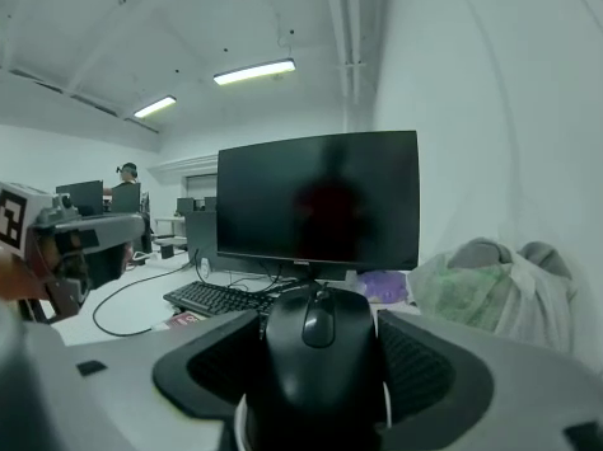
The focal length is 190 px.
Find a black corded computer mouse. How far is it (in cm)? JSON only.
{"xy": [317, 388], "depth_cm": 6.2}
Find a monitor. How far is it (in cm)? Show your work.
Pixel: (317, 202)
Endpoints: (317, 136), (317, 263)
Size in the image = 263 - 136 = 127 px
True size: about 35.9 cm
Distance = focal length * true size / size in the image = 190 * 35.9 / 127 = 53.7 cm
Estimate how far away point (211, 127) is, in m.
3.882
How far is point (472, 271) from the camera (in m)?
0.229
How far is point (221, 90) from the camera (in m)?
3.241
